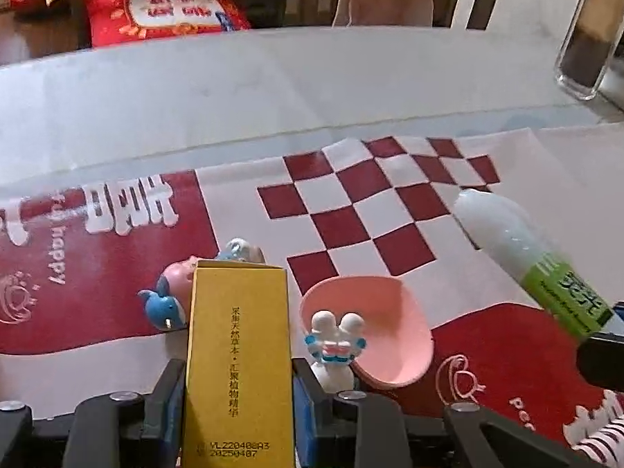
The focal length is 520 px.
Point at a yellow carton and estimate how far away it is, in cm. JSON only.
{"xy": [237, 375], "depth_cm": 13.1}
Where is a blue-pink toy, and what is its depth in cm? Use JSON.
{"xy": [174, 295], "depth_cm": 26.5}
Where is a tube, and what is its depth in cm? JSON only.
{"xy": [530, 257], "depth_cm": 15.3}
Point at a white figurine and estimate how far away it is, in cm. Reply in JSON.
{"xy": [333, 344], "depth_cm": 23.9}
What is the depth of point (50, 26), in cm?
208.6
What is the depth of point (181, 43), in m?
0.495
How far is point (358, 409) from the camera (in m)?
0.101
